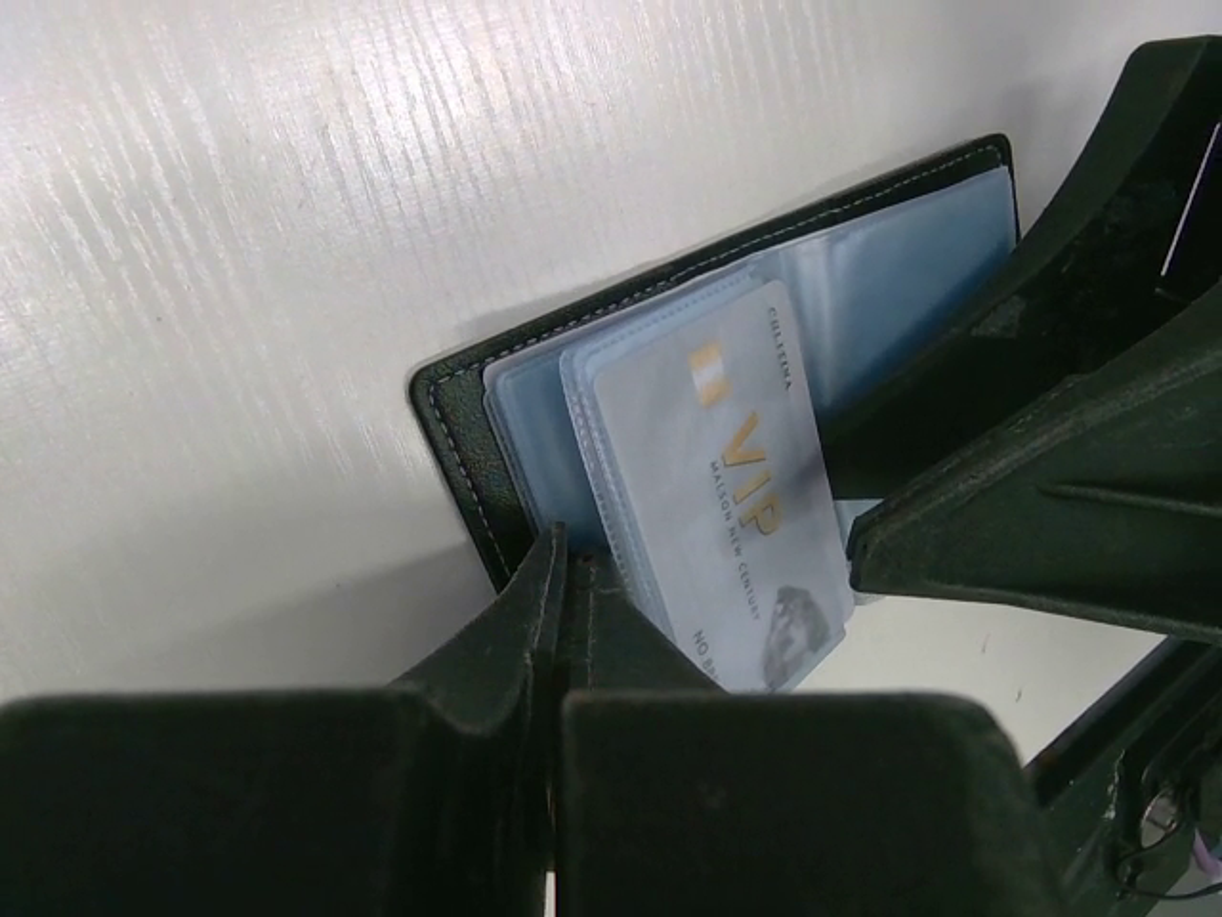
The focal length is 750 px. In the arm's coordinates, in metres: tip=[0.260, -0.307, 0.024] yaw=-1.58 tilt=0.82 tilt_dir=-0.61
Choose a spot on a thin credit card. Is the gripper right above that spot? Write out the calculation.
Thin credit card: at (690, 400)
Spot straight below the gripper: (563, 549)
Error right in the picture ~ 0.021 m
Error up in the picture ~ 0.031 m
Picture right, in the arm's axes = (cos(yaw), sin(yaw)) = (cos(-1.58), sin(-1.58)) = (-0.009, -1.000)
Picture up, in the arm's axes = (-sin(yaw), cos(yaw)) = (1.000, -0.009)
Move = error right * picture right + error up * picture up = 0.021 * (-0.009, -1.000) + 0.031 * (1.000, -0.009) = (0.031, -0.021) m
Goal = tip + move = (0.260, -0.307) + (0.031, -0.021) = (0.291, -0.328) m
Length of the move = sqrt(0.031**2 + (-0.021)**2) = 0.037 m
Lined up (within 0.02 m)? 0.037 >= 0.02, so no
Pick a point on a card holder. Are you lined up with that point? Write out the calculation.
Card holder: at (447, 390)
Spot straight below the gripper: (563, 549)
Error right in the picture ~ -0.023 m
Error up in the picture ~ 0.035 m
Picture right, in the arm's axes = (cos(yaw), sin(yaw)) = (cos(-1.58), sin(-1.58)) = (-0.009, -1.000)
Picture up, in the arm's axes = (-sin(yaw), cos(yaw)) = (1.000, -0.009)
Move = error right * picture right + error up * picture up = -0.023 * (-0.009, -1.000) + 0.035 * (1.000, -0.009) = (0.035, 0.023) m
Goal = tip + move = (0.260, -0.307) + (0.035, 0.023) = (0.295, -0.284) m
Length of the move = sqrt(0.035**2 + 0.023**2) = 0.042 m
Lined up (within 0.02 m)? 0.042 >= 0.02, so no
